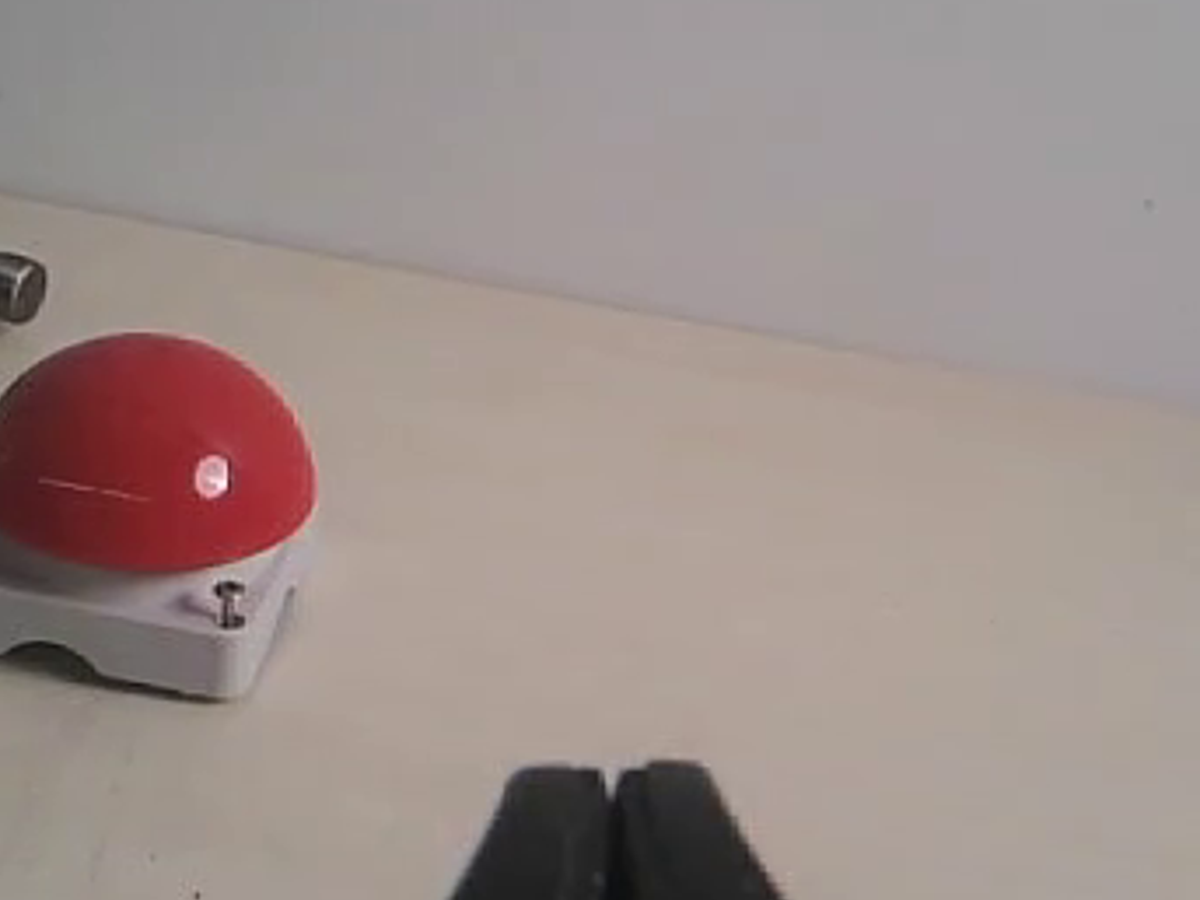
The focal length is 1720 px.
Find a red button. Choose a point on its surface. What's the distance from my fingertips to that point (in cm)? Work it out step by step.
Where the fingertips would meet: at (615, 898), depth: about 12.0 cm
Red button: at (145, 453), depth: about 42.8 cm
Forward = object depth - fingertip depth = 42.8 - 12.0 = 30.8 cm
Right of the fingertips: about -11.3 cm
Down from the fingertips: about -2.4 cm
Straight-line distance = sqrt(forward^2 + right^2 + down^2) = sqrt(30.8^2 + (-11.3)^2 + (-2.4)^2) = 32.9 cm
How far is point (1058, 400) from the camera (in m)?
0.694
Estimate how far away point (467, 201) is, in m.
0.710
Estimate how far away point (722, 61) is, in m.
0.663
